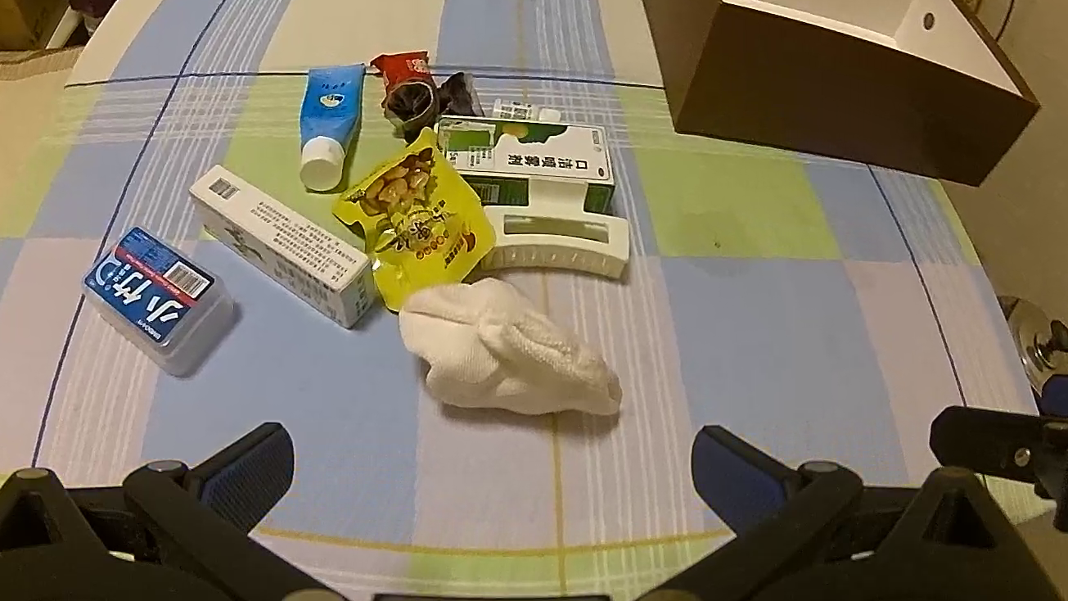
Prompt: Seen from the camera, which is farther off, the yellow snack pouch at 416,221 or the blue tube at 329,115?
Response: The farther one is the blue tube.

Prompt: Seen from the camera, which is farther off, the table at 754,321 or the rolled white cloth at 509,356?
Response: The farther one is the table.

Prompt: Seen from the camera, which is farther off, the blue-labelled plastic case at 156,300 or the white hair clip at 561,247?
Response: The farther one is the white hair clip.

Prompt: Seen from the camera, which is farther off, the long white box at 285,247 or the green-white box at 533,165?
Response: The farther one is the green-white box.

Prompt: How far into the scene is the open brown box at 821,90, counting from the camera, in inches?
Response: Looks like 15.4 inches.

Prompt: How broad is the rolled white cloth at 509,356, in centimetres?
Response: I'd say 6.1 centimetres.

